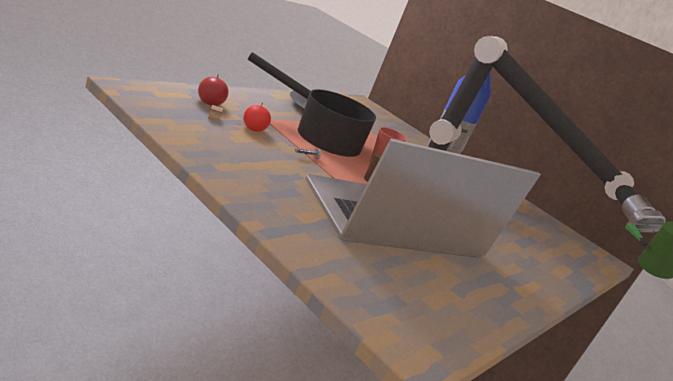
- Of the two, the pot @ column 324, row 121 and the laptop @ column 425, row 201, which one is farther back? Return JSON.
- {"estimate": "pot"}
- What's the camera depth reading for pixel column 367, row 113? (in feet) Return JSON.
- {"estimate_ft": 4.8}
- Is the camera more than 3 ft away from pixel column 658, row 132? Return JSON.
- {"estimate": true}
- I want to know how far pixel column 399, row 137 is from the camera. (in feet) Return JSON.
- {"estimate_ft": 4.6}
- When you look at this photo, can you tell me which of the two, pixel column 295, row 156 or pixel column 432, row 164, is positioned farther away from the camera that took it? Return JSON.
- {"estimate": "pixel column 295, row 156"}
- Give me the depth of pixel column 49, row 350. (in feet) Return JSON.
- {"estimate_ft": 4.5}
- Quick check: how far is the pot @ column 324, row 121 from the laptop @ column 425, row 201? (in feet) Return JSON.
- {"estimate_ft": 1.3}
